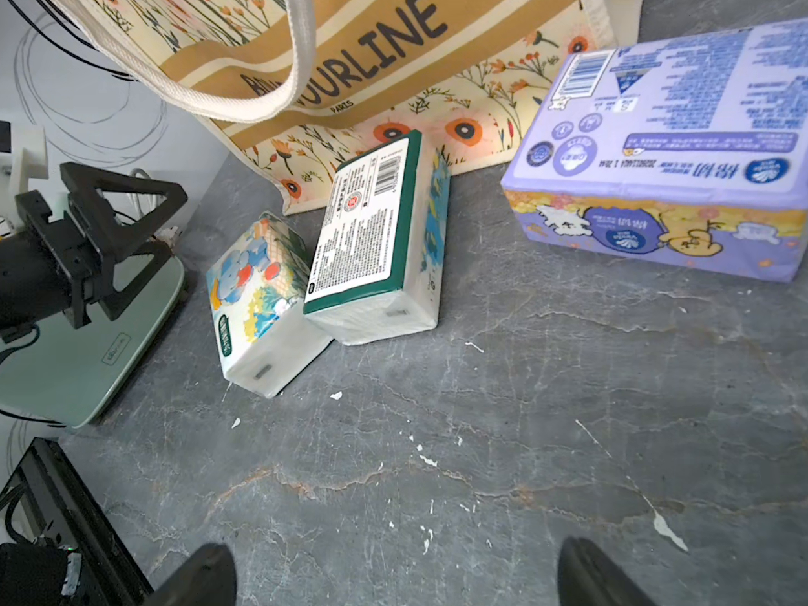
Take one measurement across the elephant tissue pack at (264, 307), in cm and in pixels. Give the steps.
Physical span: about 14.3 cm
Edges: (244, 233), (285, 385)
Span in pixels = sqrt((285 - 244)^2 + (385 - 233)^2) = 157 px
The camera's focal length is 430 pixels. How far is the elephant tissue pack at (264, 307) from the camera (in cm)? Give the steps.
Depth = focal length * physical span / span in pixels = 430 * 14.3 / 157 = 39.2 cm
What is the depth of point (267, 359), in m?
0.347
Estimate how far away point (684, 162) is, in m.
0.192
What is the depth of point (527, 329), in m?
0.269
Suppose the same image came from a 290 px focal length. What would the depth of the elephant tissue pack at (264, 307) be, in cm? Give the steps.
Depth = focal length * physical span / span in pixels = 290 * 14.3 / 157 = 26.4 cm
